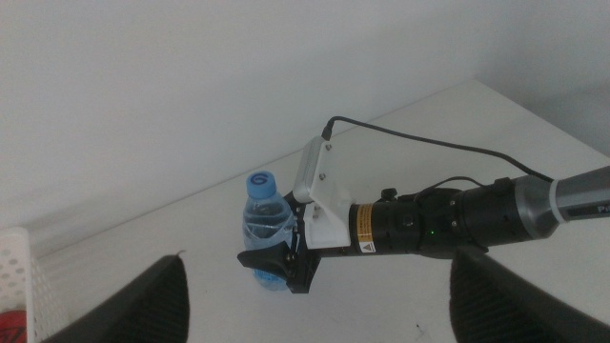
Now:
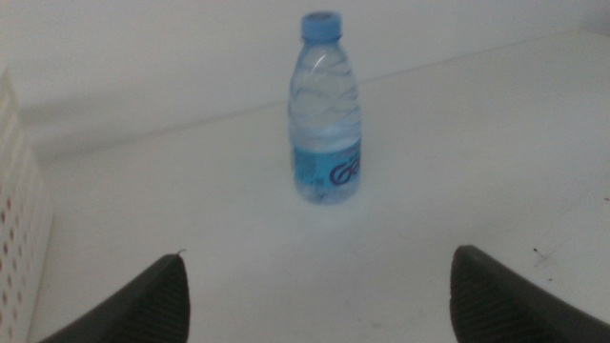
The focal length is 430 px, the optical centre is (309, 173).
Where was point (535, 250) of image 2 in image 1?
[417, 326]
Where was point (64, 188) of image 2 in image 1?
[70, 286]
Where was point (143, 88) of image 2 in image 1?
[121, 188]
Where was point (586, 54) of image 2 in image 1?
[475, 115]
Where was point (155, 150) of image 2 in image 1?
[138, 239]
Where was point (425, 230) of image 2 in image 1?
[349, 312]
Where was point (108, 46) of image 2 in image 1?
[90, 167]
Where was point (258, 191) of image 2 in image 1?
[228, 282]
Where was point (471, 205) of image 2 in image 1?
[379, 287]
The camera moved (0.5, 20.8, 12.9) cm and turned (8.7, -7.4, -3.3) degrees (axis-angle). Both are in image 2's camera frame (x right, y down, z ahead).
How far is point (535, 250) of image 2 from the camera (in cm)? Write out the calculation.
Match in image 1: (417, 326)
Lens distortion: small
Corrected for the turn = (417, 326) rotated by (-8.7, 7.4, 3.3) degrees = (477, 422)
Shift in y = 422 - 250 = 172 px
Pixels from centre = 422 - 173 = 249 px
Depth = (focal length * move down - pixels from centre * move ahead) / shift = (430 * 20.8 - 249 * 12.9) / 172 = (8944 - 3212.1) / 172 = 5731.9 / 172 = 33.3 cm
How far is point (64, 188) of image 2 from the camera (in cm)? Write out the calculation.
Match in image 1: (70, 286)
Lens distortion: small
Corrected for the turn = (70, 286) rotated by (-8.7, 7.4, 3.3) degrees = (121, 337)
Shift in y = 337 - 188 = 149 px
Pixels from centre = 337 - 173 = 164 px
Depth = (focal length * move down - pixels from centre * move ahead) / shift = (430 * 20.8 - 164 * 12.9) / 149 = (8944 - 2115.6) / 149 = 6828.4 / 149 = 45.8 cm
